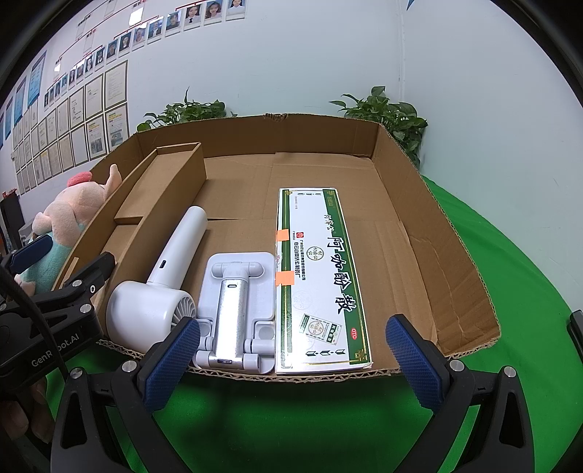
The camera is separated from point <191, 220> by 20.7 cm.
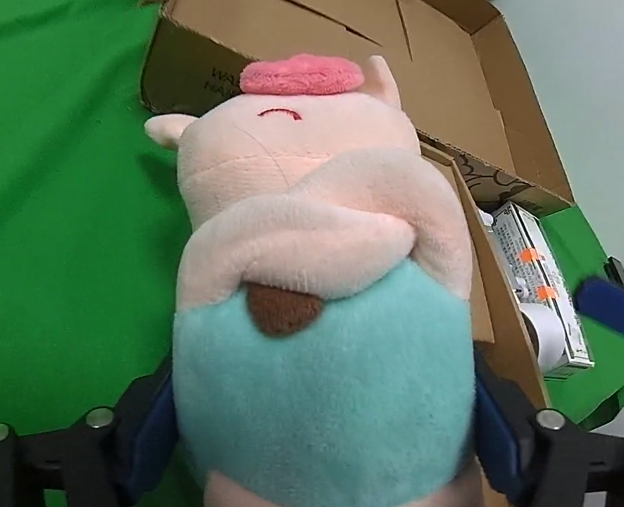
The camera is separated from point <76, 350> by 13.2 cm.
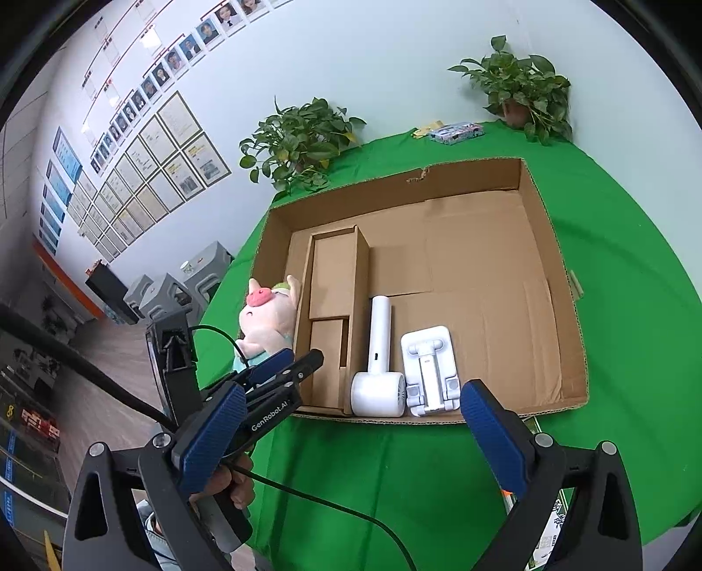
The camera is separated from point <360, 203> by 42.6 cm.
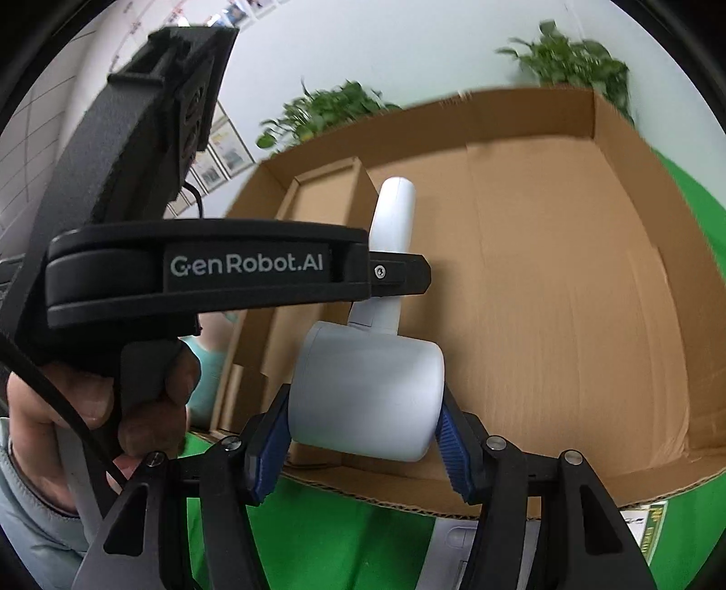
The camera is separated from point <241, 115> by 101.9 cm.
